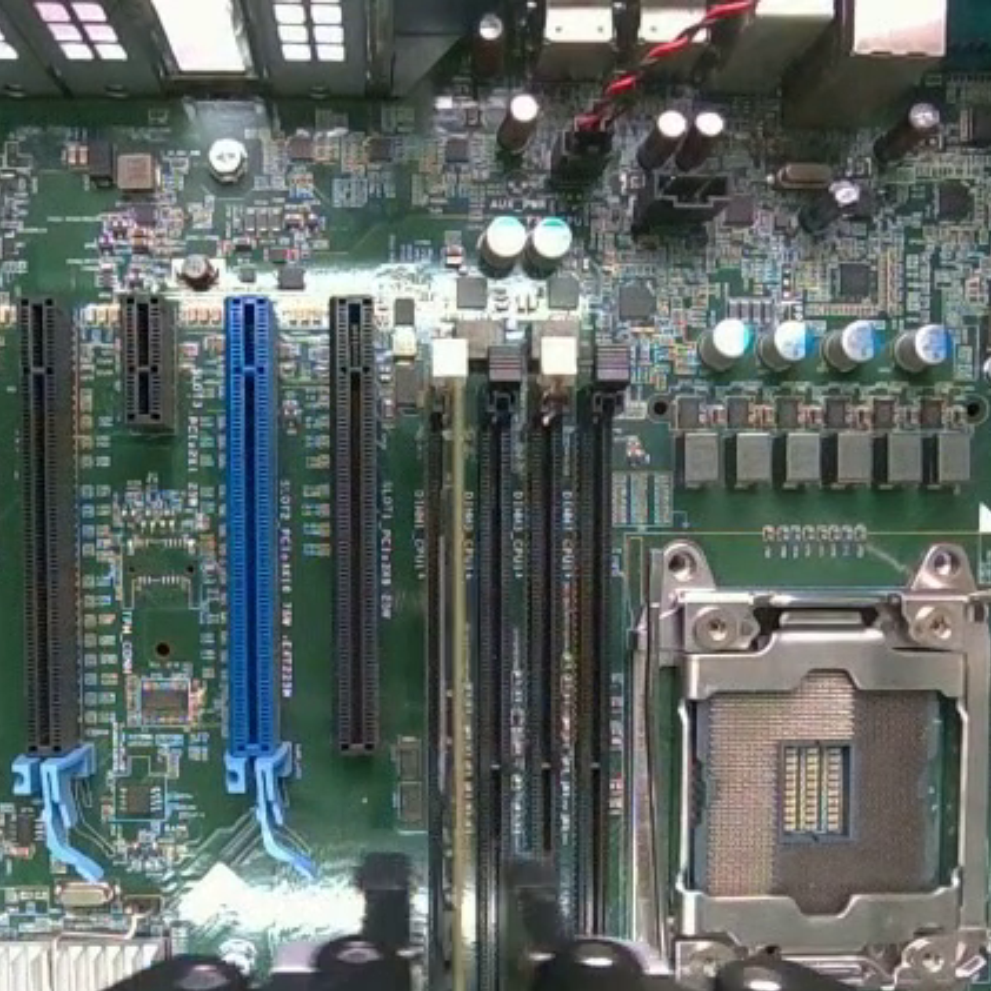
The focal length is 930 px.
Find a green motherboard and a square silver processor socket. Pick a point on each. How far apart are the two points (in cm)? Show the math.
Green motherboard: pixel (173, 613), depth ~ 19.0 cm
Square silver processor socket: pixel (817, 789), depth ~ 19.3 cm
Gap across the image ~ 13.9 cm
Depth gap = 19.3 - 19.0 = 0.3 cm
Straight-line distance = sqrt(gap across the image**2 + depth gap**2) = sqrt(13.9**2 + 0.3**2) = 13.9 cm
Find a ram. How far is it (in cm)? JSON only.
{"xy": [464, 709], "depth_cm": 18.9}
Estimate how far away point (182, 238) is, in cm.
18.7
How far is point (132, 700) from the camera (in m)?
0.19
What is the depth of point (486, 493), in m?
0.19
